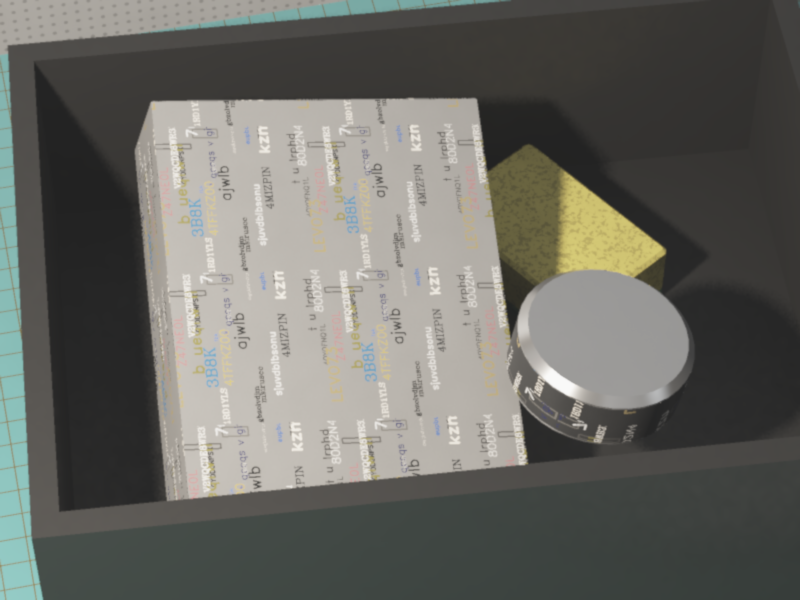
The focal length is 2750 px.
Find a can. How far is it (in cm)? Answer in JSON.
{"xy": [600, 356], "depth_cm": 127.6}
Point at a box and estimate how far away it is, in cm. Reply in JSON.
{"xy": [323, 293], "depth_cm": 130.1}
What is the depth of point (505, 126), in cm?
145.6
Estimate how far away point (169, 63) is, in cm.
138.8
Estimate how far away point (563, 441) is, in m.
1.371
